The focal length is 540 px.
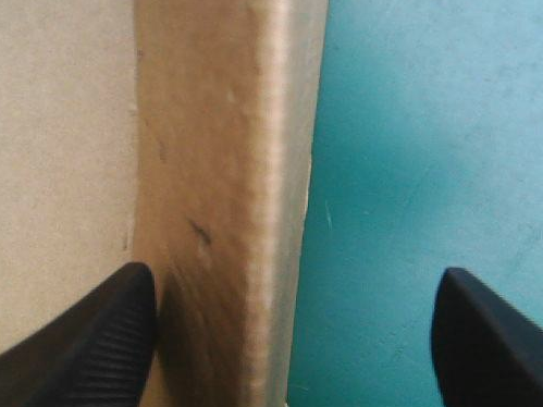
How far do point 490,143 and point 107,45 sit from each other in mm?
126

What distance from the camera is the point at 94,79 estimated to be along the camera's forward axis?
177 millimetres

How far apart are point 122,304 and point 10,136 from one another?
11.2 centimetres

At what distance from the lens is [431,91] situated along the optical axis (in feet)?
0.536

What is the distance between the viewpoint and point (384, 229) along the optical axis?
0.177 metres

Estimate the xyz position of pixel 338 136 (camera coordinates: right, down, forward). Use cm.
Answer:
(2.2, -2.1, 17.1)

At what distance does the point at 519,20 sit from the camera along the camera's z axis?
15.4 cm

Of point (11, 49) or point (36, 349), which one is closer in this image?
point (36, 349)

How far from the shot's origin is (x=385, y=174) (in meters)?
0.172

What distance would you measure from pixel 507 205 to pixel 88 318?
0.131m

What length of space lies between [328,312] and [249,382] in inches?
3.78

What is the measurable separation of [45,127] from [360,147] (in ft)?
0.347

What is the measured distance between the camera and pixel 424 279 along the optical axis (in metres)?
0.180

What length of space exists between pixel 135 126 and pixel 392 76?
0.280 feet

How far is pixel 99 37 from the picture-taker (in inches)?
6.79

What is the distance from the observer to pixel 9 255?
0.198 m

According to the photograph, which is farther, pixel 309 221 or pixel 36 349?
pixel 309 221

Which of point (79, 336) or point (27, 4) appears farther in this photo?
point (27, 4)

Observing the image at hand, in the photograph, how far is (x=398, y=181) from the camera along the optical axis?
6.78 inches

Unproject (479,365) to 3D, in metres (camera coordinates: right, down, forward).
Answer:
(0.037, 0.029, 0.098)

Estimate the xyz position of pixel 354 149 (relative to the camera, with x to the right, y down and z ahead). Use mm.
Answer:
(27, -17, 171)
